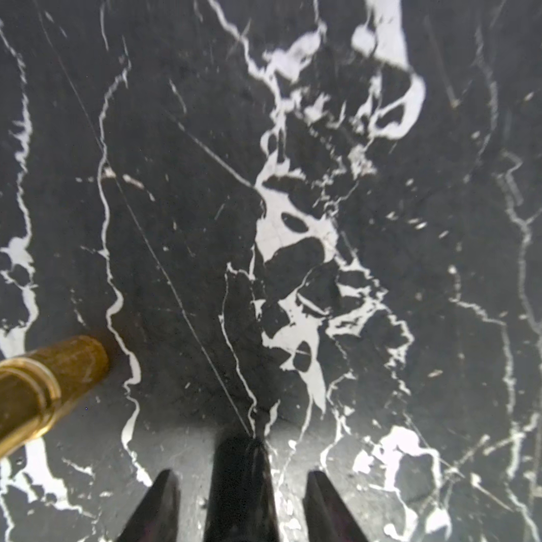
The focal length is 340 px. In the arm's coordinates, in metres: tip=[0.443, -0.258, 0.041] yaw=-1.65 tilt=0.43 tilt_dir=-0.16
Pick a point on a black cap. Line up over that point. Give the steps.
Black cap: at (241, 523)
Where the gripper would land: (246, 490)
Gap right in the picture ≈ -0.002 m
Gap up in the picture ≈ 0.001 m
Picture right, in the arm's axes = (cos(yaw), sin(yaw)) = (cos(-1.65), sin(-1.65)) = (-0.079, -0.997)
Picture up, in the arm's axes = (-sin(yaw), cos(yaw)) = (0.997, -0.079)
Move = gap right × picture right + gap up × picture up = -0.002 × (-0.079, -0.997) + 0.001 × (0.997, -0.079) = (0.001, 0.002) m
Goal = tip + move = (0.443, -0.258) + (0.001, 0.002) = (0.444, -0.256) m
Distance to move = √(0.001² + 0.002²) = 0.002 m
Lined up before moving (within 0.02 m)? 0.002 < 0.02, so yes
